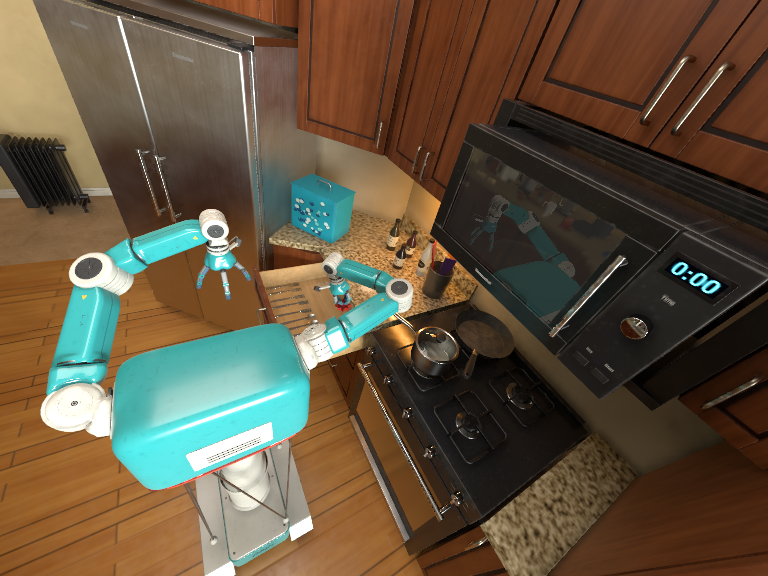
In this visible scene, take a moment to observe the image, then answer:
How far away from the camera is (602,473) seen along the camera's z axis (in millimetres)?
1048

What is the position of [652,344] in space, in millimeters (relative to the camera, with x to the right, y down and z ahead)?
(464, 98, 513)

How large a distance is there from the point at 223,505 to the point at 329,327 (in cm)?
105.2

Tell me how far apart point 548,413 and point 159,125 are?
6.790ft

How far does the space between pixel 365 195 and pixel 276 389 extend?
1.559 meters

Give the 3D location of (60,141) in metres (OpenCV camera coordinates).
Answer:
(-2.928, -1.326, 2.688)

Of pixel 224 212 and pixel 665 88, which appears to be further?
pixel 224 212

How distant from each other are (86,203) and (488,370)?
3825mm

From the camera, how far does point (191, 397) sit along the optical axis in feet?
2.176

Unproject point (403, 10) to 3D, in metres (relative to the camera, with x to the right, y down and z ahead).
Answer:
(0.075, -1.074, 1.149)

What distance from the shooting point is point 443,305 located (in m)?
1.536

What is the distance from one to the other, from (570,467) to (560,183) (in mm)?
996

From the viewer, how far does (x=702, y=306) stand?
0.451 m

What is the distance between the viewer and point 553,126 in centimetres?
73.9

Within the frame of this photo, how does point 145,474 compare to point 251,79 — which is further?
point 251,79

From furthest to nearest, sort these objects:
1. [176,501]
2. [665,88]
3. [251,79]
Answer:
[176,501] → [251,79] → [665,88]

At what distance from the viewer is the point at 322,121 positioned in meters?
1.480

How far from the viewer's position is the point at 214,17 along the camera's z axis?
1.272 metres

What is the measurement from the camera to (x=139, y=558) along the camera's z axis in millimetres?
1283

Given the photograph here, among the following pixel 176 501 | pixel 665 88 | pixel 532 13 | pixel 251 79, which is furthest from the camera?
pixel 176 501

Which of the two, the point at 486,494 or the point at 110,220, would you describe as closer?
the point at 486,494

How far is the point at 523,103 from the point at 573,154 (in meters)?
0.242

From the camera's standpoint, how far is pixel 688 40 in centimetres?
56.8
